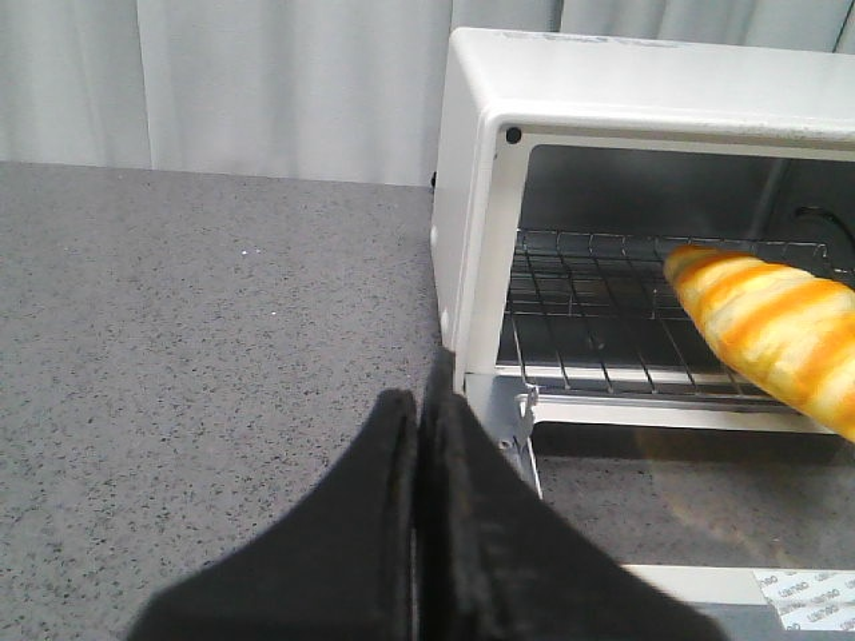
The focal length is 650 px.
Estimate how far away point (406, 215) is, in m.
0.681
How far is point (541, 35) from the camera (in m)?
0.479
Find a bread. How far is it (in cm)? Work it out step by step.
Location: (776, 321)
Opposite edges: (745, 376), (804, 271)
Apparent size = √((804 − 745)² + (376 − 271)²) = 120 px
Real size ≈ 6.6 cm
Depth = focal length × real size ÷ apparent size = 650 × 6.6 ÷ 120 = 35.8 cm
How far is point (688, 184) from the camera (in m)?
0.517
